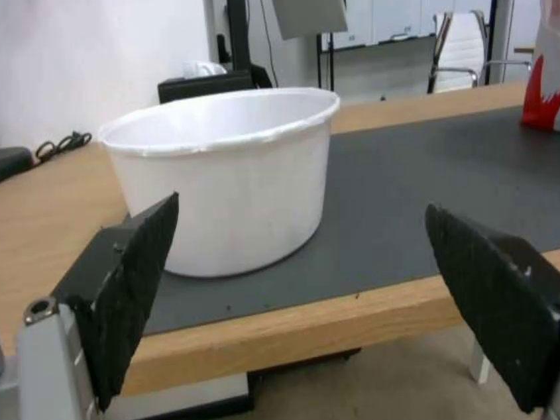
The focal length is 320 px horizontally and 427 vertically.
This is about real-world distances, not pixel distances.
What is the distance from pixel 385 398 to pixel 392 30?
8.432 feet

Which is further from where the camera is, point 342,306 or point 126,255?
point 342,306

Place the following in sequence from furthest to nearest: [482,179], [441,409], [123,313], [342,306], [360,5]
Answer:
[360,5]
[441,409]
[482,179]
[342,306]
[123,313]

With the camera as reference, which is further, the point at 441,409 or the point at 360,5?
the point at 360,5

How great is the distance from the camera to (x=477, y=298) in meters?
0.098

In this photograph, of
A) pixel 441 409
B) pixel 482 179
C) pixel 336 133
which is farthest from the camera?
pixel 441 409

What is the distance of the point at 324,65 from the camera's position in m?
3.069

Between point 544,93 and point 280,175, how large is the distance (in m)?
0.484

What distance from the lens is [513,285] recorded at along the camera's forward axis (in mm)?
83

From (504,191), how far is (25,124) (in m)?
0.981

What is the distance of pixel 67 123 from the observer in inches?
31.09

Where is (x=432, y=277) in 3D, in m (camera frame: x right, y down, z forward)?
(0.122, 0.040, 0.259)

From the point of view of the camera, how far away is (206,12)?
83.0cm

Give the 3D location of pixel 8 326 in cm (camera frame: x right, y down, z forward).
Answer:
(-22.1, 7.1, 25.6)

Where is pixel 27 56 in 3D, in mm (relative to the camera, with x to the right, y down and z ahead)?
(-592, -270, 742)

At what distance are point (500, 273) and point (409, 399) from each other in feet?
4.127

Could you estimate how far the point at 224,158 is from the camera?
0.229m

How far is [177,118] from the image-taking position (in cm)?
40.2

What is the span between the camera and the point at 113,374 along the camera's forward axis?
85 millimetres

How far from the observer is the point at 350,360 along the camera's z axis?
4.318 feet

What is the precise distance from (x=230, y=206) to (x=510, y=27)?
3.906 metres

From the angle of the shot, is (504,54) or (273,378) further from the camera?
(504,54)

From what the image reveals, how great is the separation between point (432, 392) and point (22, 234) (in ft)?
4.188
